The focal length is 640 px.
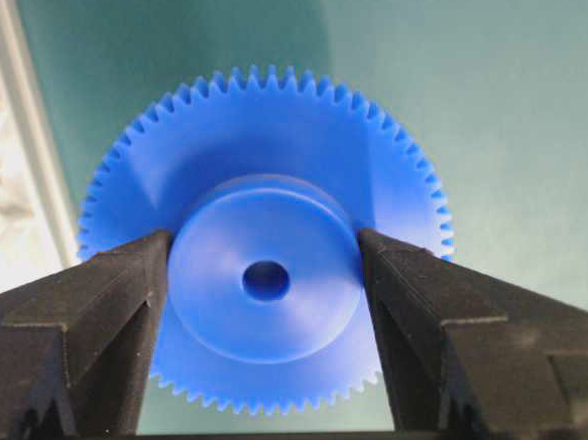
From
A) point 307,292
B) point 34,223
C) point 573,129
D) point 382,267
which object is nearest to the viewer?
point 382,267

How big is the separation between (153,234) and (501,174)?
0.154m

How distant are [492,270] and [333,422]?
10.2 centimetres

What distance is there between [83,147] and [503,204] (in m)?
0.169

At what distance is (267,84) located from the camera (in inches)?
6.15

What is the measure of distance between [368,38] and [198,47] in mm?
62

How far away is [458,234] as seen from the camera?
0.267m

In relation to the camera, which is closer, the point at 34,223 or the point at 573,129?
the point at 34,223

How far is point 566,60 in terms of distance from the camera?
0.240 metres

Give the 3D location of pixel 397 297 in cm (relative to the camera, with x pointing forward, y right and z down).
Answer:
(13.0, 2.1, 1.6)

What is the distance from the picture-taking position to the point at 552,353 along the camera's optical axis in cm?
9.1

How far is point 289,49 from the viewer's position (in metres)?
0.235

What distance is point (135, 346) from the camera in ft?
0.467

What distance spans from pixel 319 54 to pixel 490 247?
0.355 feet

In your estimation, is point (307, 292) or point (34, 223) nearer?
point (307, 292)

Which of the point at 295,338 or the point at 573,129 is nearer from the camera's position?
the point at 295,338

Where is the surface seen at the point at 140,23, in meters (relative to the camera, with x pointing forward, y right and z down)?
(0.230, -0.055, -0.071)

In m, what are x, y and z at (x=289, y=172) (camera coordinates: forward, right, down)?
(0.162, -0.001, -0.012)

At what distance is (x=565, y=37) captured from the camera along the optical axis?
0.237 meters

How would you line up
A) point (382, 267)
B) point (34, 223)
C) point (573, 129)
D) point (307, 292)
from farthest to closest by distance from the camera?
point (573, 129)
point (34, 223)
point (307, 292)
point (382, 267)

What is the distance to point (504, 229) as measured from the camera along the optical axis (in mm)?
267

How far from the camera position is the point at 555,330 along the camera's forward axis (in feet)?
0.312

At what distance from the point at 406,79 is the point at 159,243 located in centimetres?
12.8
